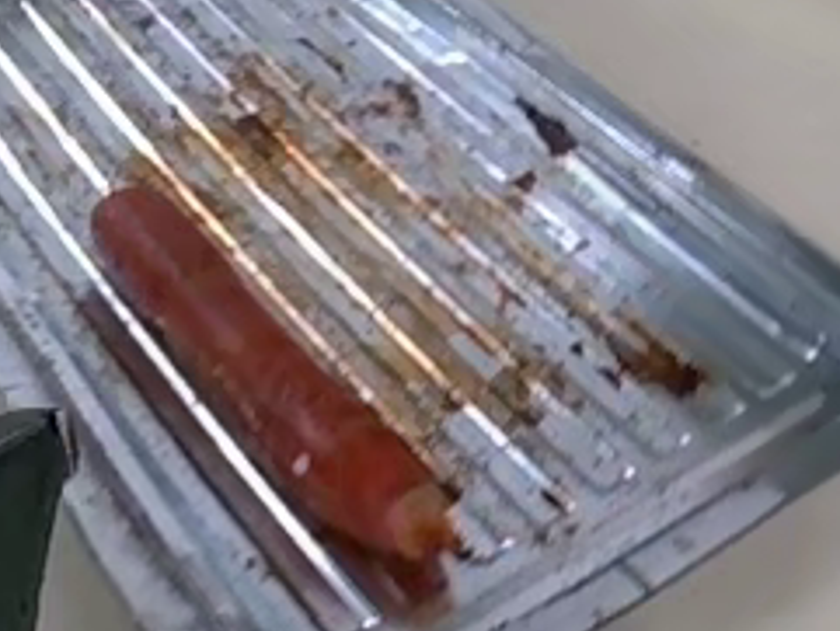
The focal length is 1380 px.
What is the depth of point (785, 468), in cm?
24.1
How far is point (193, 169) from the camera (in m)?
0.300
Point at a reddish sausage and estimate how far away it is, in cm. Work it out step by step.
Pixel: (266, 374)
Edges: (235, 433), (318, 359)
Apparent size = √((318 − 235)² + (433 − 359)²) = 111 px
True size ≈ 1.9 cm
Distance = focal length × true size ÷ apparent size = 1380 × 1.9 ÷ 111 = 23.6 cm
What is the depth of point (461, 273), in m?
0.280
